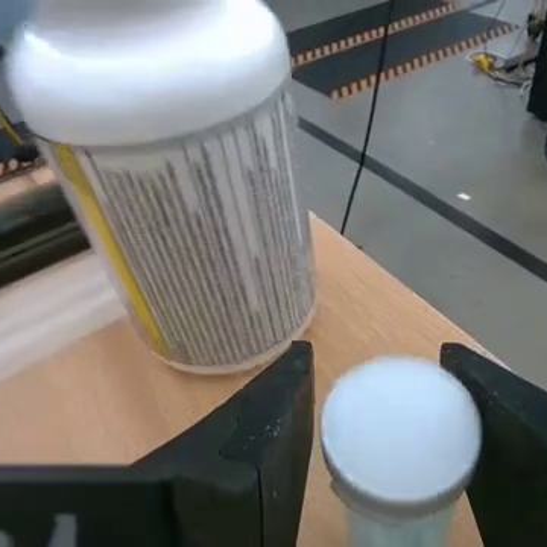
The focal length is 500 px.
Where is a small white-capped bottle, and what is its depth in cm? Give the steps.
Position in the image: (400, 433)
Endpoints: (322, 451), (479, 451)
Span in pixels = 479 - 322 = 157 px
Physical span ≈ 2.5 cm
Distance from the camera = focal length × physical span / span in pixels = 500 × 2.5 / 157 = 8.0 cm
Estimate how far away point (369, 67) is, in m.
2.704
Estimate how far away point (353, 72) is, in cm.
267.1
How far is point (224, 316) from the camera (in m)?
0.145
